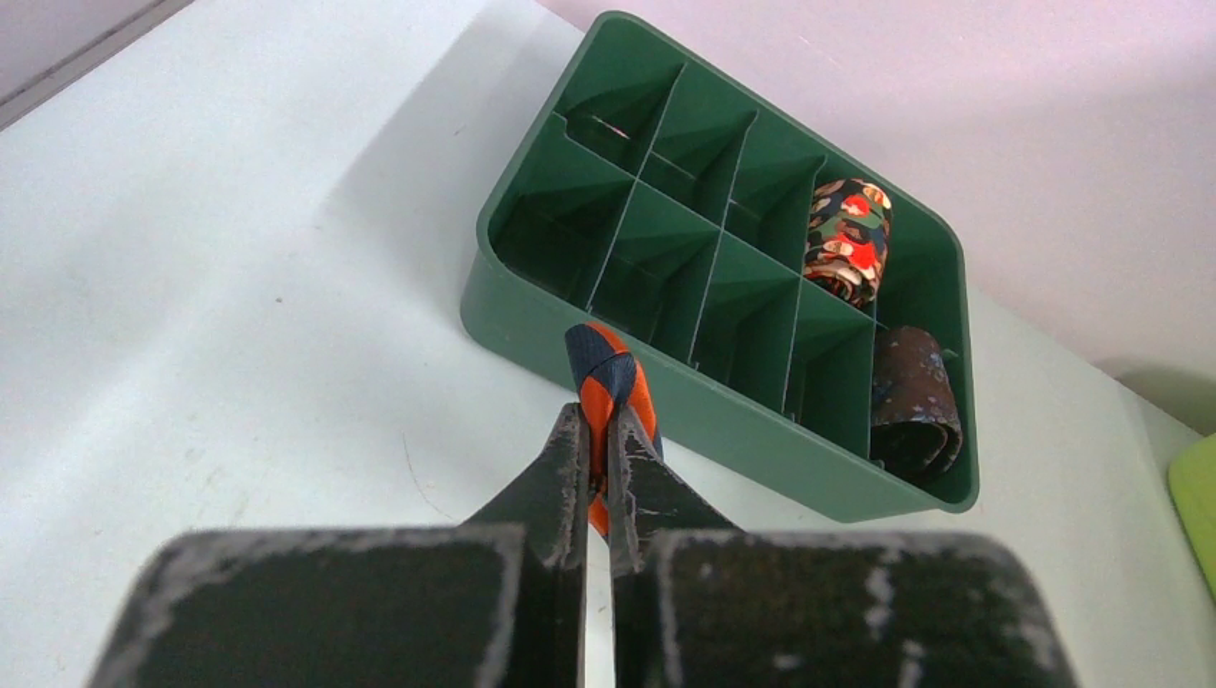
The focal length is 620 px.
> To centre the fabric at (851,204) in the frame, would a right or left pan of the camera help?
right
> A vertical line starts at the photo's centre and slides sideways. To cross the fabric at (851,204) before reaching a side edge, which way should it slide, right or left?
right
